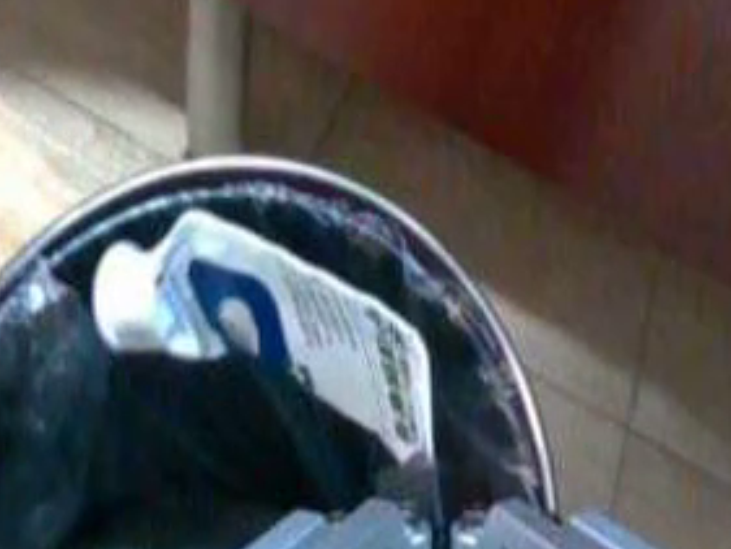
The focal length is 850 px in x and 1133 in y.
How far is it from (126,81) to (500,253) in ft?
1.151

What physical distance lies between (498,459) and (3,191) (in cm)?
49.8

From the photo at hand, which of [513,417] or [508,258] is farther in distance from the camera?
[508,258]

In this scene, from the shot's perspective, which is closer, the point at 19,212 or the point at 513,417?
the point at 513,417

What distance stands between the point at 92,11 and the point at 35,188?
162mm

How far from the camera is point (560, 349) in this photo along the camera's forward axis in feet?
2.297

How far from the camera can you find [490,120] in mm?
498

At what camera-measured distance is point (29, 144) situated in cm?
71.5

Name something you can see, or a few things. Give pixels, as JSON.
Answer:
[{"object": "white tube", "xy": [287, 323]}]

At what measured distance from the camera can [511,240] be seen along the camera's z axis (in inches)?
29.18

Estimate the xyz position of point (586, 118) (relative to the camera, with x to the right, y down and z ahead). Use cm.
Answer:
(12.3, -6.6, 47.0)

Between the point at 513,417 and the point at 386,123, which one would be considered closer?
the point at 513,417

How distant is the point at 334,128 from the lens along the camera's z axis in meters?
0.766

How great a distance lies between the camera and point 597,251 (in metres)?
0.751

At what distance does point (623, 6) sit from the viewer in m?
0.424

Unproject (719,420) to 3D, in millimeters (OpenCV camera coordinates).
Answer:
(288, 89, 691)

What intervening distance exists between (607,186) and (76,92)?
18.75 inches

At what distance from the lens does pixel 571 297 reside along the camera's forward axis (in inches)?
28.51
